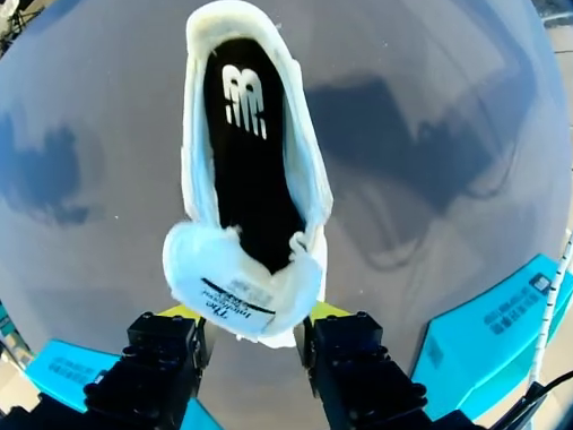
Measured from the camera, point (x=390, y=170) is 226 mm away.
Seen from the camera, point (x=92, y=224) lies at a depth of 226 mm.
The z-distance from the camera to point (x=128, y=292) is 255 mm.
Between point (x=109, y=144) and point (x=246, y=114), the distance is 168 mm.
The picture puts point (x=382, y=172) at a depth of 227 mm.
